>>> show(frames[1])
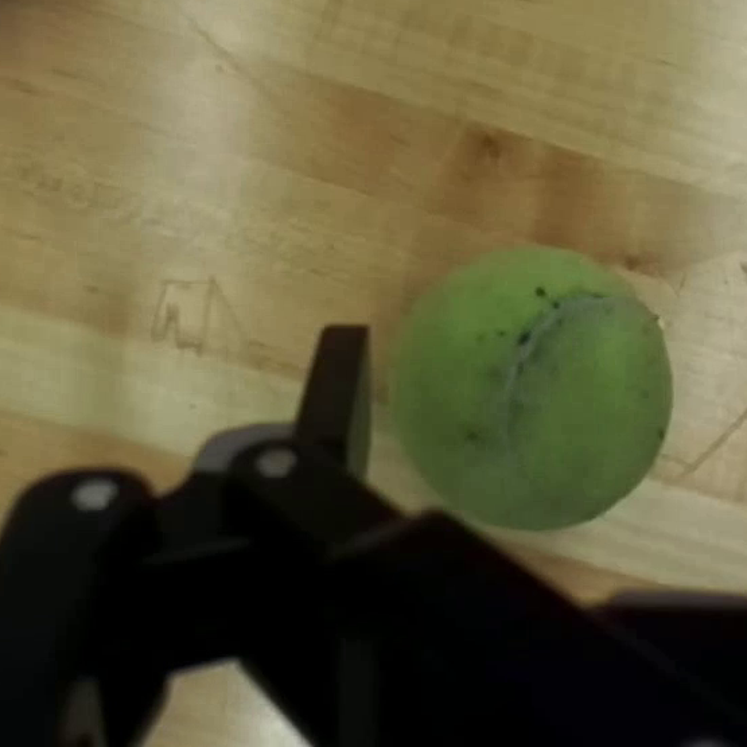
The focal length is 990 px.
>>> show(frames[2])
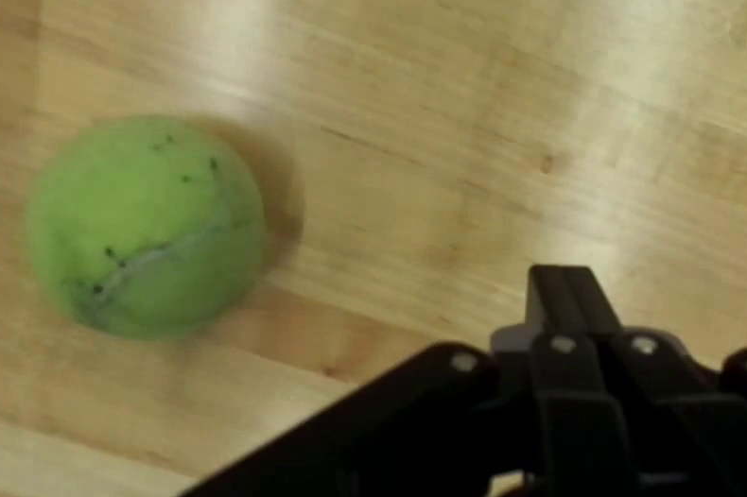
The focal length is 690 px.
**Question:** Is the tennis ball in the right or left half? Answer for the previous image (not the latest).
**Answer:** right

